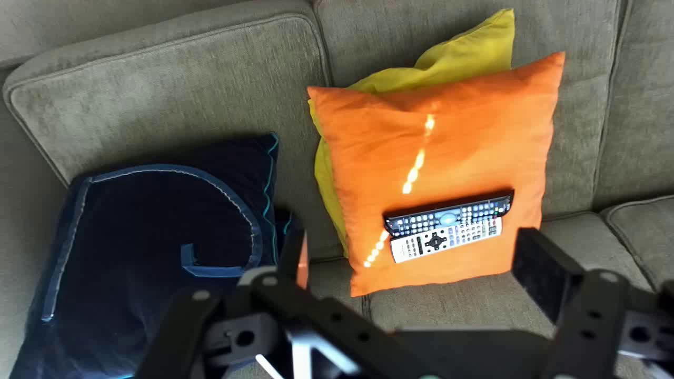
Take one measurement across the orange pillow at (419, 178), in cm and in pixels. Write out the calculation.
Physical span ~ 35.1 cm
Endpoints: (336, 191), (545, 161)
Span in the image = sqrt((545 - 336)**2 + (191 - 161)**2) = 211 px
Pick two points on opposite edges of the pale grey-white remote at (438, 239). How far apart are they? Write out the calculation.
Physical span ~ 19.1 cm
Endpoints: (392, 252), (501, 223)
Span in the image = sqrt((501 - 392)**2 + (252 - 223)**2) = 113 px
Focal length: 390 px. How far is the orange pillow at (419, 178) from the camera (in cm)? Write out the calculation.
Depth = focal length * physical span / span in the image = 390 * 35.1 / 211 = 64.9 cm
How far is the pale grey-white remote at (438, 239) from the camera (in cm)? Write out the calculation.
Depth = focal length * physical span / span in the image = 390 * 19.1 / 113 = 65.9 cm
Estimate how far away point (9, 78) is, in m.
0.705
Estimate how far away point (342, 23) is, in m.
0.712
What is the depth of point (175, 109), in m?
0.725
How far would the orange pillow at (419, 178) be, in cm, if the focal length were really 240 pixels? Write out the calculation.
Depth = focal length * physical span / span in the image = 240 * 35.1 / 211 = 39.9 cm
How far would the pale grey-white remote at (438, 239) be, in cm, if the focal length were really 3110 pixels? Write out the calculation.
Depth = focal length * physical span / span in the image = 3110 * 19.1 / 113 = 525.7 cm
